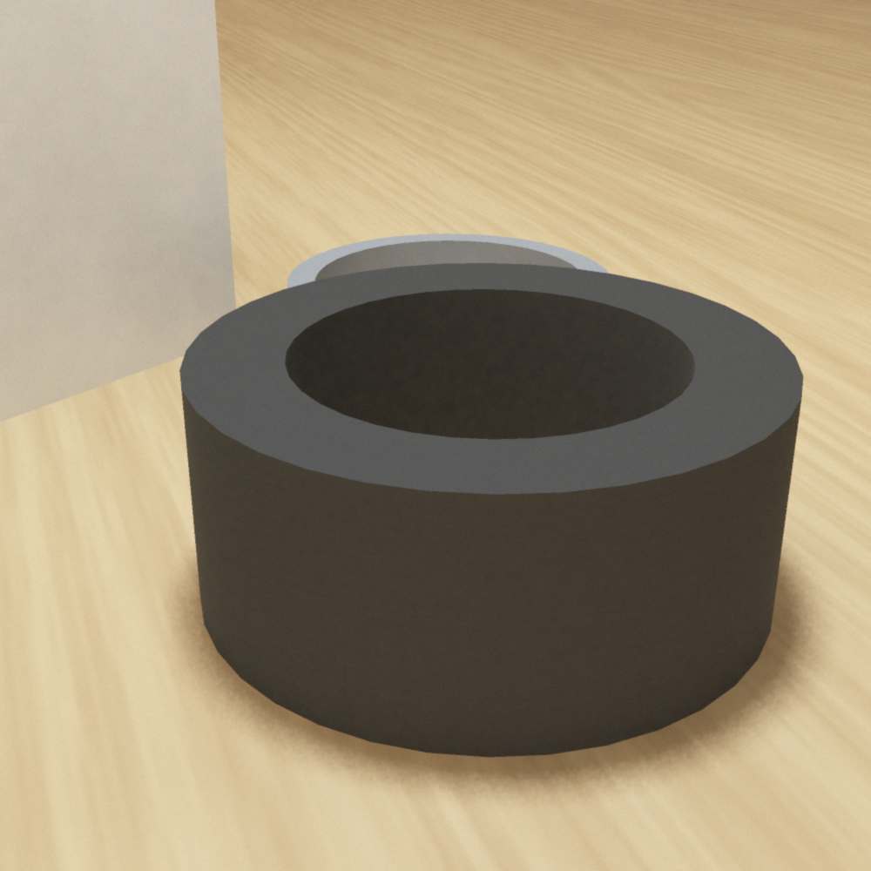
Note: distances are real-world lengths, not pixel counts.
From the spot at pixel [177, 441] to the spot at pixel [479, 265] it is 9 cm.
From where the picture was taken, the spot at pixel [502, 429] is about 28 cm away.
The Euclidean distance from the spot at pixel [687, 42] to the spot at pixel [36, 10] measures 75 cm.
